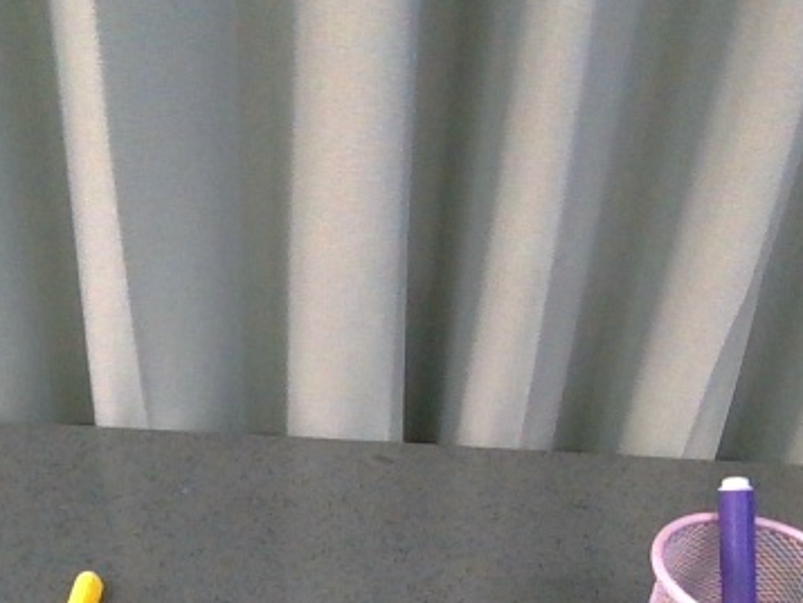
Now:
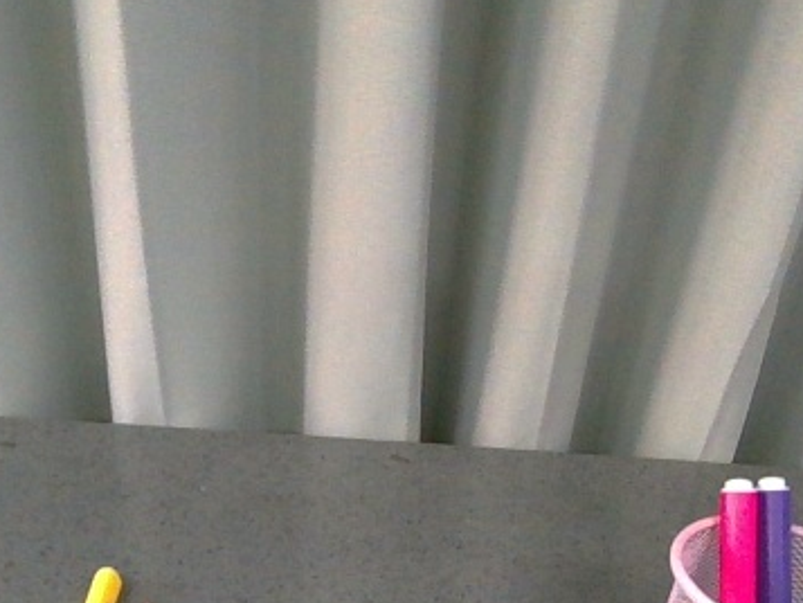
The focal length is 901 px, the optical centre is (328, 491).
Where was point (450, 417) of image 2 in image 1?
[433, 416]
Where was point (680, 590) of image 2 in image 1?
[661, 588]
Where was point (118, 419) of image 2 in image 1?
[100, 422]
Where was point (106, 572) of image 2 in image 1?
[88, 576]
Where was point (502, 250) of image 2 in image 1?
[483, 250]
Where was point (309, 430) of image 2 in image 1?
[291, 431]
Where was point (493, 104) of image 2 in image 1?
[472, 104]
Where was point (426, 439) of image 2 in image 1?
[409, 439]
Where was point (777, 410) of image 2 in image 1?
[759, 407]
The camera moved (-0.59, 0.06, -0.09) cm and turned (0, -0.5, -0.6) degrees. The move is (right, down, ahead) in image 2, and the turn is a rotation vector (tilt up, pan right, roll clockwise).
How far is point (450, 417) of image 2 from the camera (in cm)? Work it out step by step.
In image 1: (433, 416)
Lens distortion: small
Without the rotation = (433, 416) rotated by (0, 0.5, 0.6) degrees = (442, 417)
Disparity in x = 442 - 450 = -8 px, too small to triangulate
Estimated depth ≈ 69.3 cm
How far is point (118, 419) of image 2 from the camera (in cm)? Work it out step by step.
In image 1: (100, 422)
Lens distortion: small
Without the rotation = (100, 422) rotated by (0, 0.5, 0.6) degrees = (109, 420)
Disparity in x = 109 - 118 = -9 px, too small to triangulate
Estimated depth ≈ 68.4 cm
